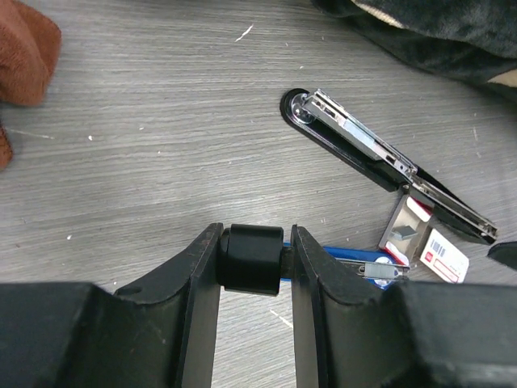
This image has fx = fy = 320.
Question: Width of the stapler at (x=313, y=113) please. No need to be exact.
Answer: 4 cm

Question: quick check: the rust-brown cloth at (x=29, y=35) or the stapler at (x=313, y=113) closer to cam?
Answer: the rust-brown cloth

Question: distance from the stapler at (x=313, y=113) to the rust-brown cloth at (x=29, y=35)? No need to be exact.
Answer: 20 cm

